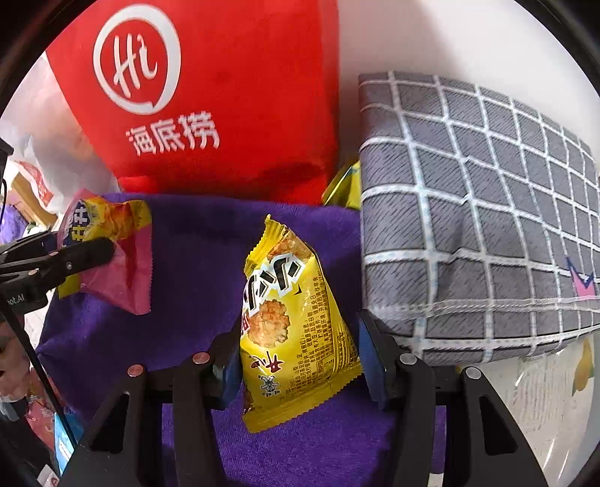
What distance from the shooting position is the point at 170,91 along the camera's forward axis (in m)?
0.091

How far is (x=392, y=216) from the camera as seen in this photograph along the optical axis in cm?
11.2

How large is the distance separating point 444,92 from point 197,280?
0.261 metres

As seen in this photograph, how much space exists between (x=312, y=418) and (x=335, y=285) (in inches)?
3.36

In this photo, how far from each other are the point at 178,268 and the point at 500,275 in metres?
0.224

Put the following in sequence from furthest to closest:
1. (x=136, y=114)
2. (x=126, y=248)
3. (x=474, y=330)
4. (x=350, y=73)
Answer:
1. (x=350, y=73)
2. (x=126, y=248)
3. (x=136, y=114)
4. (x=474, y=330)

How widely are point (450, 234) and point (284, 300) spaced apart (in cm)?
9.1

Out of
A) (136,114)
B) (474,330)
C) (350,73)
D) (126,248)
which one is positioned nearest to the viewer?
(474,330)

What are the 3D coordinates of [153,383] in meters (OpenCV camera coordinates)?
(-0.053, 0.045, 0.059)

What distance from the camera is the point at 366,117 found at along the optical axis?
0.145 m

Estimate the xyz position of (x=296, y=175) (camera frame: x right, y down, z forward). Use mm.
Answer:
(-6, -52, 147)

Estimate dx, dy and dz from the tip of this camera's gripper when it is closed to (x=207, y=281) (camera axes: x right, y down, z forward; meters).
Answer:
(-0.073, -0.016, 0.031)

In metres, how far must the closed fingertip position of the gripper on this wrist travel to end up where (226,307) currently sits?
0.059

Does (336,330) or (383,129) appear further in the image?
(383,129)

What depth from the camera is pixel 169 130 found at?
119 millimetres

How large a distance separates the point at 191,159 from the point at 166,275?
9.4 centimetres

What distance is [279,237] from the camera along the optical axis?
91mm

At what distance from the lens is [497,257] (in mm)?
98

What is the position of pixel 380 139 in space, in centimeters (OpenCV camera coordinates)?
(4.9, -7.6, 13.2)

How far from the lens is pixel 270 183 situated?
0.502 feet

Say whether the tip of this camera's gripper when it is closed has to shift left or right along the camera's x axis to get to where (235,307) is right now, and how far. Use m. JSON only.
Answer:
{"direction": "left", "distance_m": 0.048}

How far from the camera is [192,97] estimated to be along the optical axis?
9.6 cm

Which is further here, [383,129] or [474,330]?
[383,129]

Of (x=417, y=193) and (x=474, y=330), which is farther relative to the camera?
(x=417, y=193)

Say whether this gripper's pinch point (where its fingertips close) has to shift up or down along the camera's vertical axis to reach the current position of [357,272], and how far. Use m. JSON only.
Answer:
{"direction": "up", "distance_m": 0.026}

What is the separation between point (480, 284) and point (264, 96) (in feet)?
0.483

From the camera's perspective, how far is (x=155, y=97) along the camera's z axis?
0.095 m
